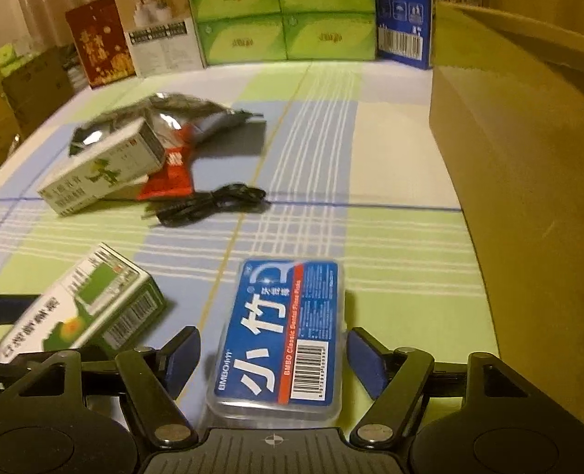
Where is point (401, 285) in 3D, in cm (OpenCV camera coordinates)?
(6.5, 2.8, 19.5)

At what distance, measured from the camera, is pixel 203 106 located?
10.81 inches

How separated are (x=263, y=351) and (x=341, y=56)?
1.514ft

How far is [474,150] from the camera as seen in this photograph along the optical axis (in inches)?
7.73

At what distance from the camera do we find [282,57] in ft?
1.550

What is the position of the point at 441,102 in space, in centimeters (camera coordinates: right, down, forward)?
(13.0, -11.6, 26.3)

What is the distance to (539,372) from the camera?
0.108m

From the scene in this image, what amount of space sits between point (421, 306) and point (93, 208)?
0.914 ft

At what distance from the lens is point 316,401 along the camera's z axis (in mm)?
109

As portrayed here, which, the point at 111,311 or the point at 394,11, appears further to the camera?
the point at 394,11

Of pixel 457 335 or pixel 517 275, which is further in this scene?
pixel 457 335

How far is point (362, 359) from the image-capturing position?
0.381 ft

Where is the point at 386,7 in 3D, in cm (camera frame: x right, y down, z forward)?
(14.0, -33.0, 40.2)

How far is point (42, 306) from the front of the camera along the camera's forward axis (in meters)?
0.154

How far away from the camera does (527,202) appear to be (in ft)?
0.426

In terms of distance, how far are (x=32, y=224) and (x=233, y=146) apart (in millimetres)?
221

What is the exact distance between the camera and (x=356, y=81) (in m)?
0.404

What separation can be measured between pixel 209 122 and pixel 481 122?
214mm

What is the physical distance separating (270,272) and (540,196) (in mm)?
124

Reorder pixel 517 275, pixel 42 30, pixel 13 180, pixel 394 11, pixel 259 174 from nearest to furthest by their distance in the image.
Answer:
1. pixel 517 275
2. pixel 259 174
3. pixel 13 180
4. pixel 394 11
5. pixel 42 30

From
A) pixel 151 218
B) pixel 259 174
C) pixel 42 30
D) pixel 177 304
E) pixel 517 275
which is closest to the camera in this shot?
pixel 517 275

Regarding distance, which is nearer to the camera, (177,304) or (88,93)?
(177,304)

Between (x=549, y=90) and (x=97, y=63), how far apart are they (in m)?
0.641
